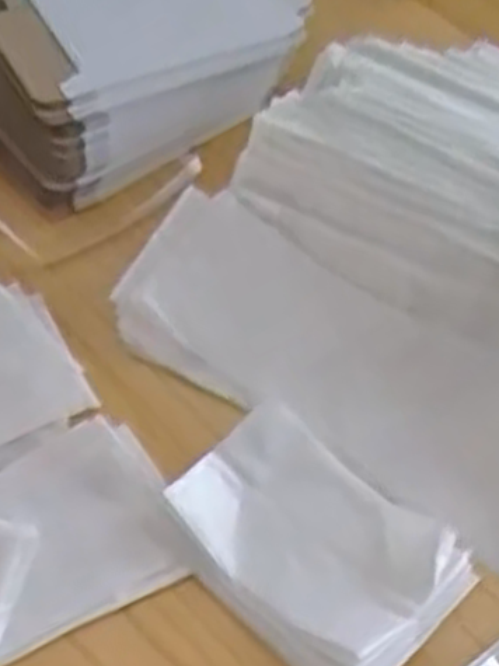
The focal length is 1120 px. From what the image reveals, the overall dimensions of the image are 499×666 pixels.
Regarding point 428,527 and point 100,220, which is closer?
point 428,527

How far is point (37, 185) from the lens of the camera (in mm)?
632

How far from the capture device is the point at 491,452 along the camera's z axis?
1.745 ft

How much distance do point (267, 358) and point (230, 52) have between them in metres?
0.190

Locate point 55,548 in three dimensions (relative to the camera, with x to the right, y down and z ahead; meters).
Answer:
(-0.087, 0.097, 0.506)

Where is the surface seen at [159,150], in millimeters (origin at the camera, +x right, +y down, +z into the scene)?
(-50, -103, 652)

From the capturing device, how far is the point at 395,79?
618 mm

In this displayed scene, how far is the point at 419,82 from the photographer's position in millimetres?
618

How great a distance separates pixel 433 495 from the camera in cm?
53.5

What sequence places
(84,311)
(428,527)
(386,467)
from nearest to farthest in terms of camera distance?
(428,527) < (386,467) < (84,311)

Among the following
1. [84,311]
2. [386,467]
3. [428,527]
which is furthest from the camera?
[84,311]

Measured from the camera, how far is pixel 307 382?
565 millimetres

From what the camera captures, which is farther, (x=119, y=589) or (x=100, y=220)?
(x=100, y=220)

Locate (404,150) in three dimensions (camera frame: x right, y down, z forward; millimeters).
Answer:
(80, -93, 576)

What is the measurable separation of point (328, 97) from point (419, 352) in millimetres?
151

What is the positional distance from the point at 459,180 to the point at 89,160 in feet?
0.674

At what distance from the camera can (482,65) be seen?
651 millimetres

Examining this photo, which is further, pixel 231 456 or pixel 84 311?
pixel 84 311

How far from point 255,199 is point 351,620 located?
0.222 meters

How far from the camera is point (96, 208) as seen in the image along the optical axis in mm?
645

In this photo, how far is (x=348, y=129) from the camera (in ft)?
1.922

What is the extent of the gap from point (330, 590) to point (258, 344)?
0.452 feet
